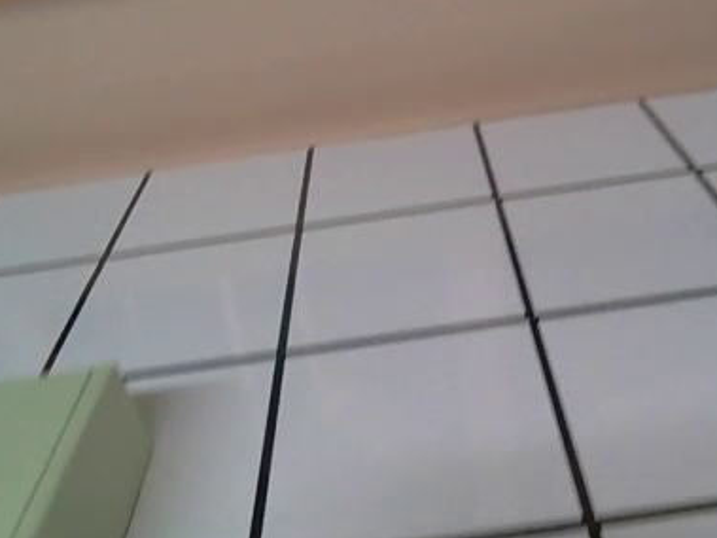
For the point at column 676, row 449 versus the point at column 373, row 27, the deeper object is the point at column 373, row 27.
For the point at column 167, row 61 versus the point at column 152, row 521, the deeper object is the point at column 167, row 61.
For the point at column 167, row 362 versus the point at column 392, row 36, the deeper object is the point at column 392, row 36.
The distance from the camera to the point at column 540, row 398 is 9.8 in.
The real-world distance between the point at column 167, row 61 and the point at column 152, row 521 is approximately 12.6 in.
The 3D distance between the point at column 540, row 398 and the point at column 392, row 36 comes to 11.3 in.
